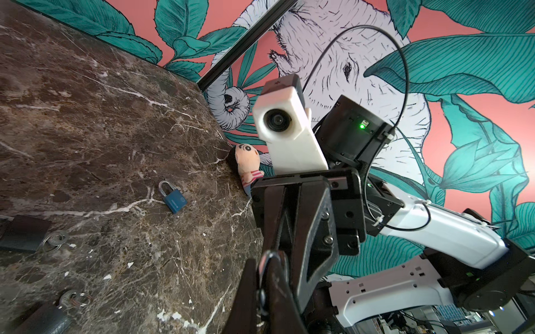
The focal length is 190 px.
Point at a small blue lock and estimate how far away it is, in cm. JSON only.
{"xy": [175, 201], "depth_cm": 36.5}
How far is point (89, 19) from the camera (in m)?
0.421
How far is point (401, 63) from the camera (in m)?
0.577
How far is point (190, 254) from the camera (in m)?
0.349
